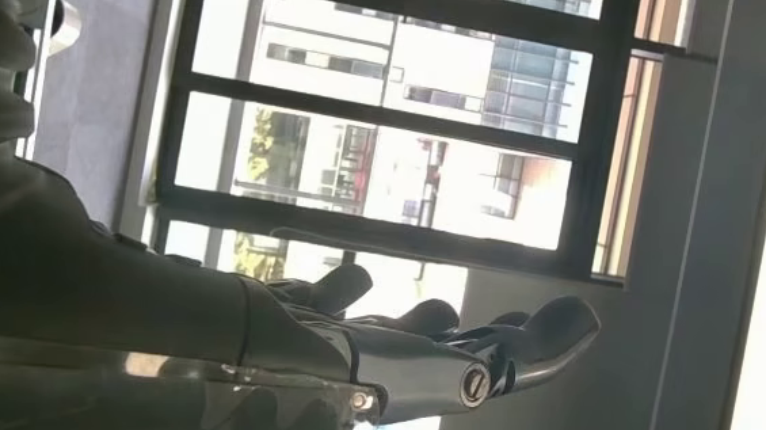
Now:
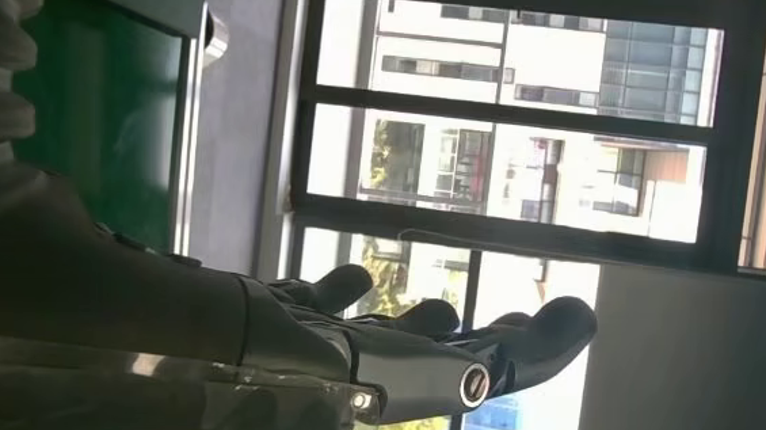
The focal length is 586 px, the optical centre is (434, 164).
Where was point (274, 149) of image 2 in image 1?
[141, 136]
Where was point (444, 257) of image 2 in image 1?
[322, 254]
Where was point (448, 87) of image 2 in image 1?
[336, 82]
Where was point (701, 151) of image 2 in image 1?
[567, 164]
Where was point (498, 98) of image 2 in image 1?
[382, 100]
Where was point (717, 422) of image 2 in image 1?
[566, 416]
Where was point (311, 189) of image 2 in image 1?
[179, 181]
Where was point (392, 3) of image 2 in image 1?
out of view
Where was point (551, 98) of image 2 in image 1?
[438, 100]
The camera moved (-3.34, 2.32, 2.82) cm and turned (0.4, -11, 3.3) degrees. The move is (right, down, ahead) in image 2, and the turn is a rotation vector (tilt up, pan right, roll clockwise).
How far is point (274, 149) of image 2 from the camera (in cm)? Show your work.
In image 1: (141, 136)
Lens distortion: small
With the camera's turn undone = (141, 136) rotated by (-0.4, 11, -3.3) degrees = (270, 155)
Parallax in y = 155 - 149 = 6 px, too small to triangulate
Depth ≈ 258.2 cm
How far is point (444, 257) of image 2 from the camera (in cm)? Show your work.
In image 1: (322, 254)
Lens distortion: small
With the camera's turn undone = (322, 254) rotated by (-0.4, 11, -3.3) degrees = (441, 260)
Parallax in x = 441 - 444 = -3 px, too small to triangulate
Depth ≈ 279.3 cm
